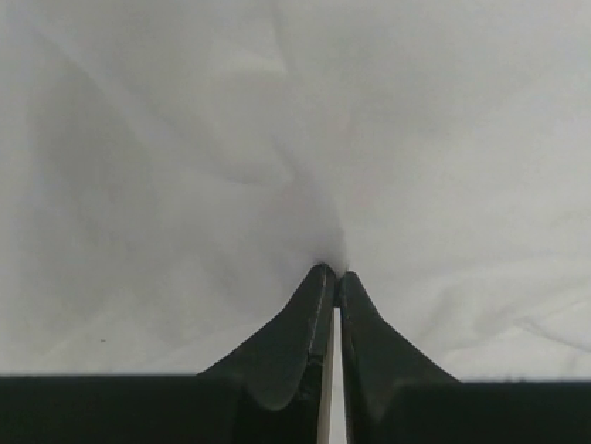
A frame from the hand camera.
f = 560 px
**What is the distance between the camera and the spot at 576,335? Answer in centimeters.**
22.2cm

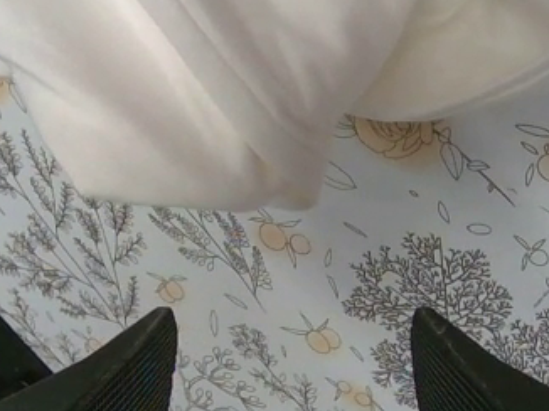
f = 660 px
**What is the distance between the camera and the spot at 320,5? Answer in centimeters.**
12.5cm

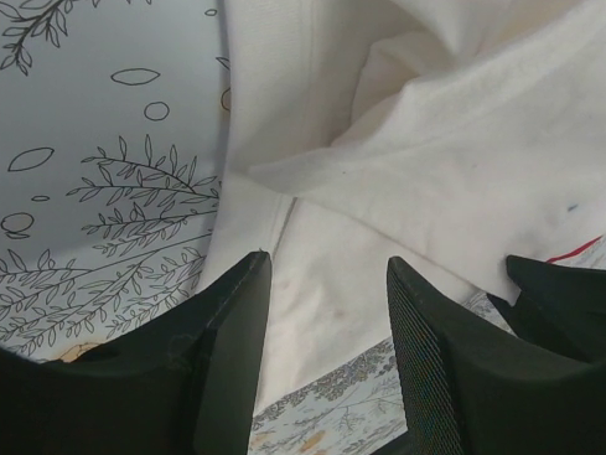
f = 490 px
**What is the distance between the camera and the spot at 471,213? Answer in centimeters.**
22.3cm

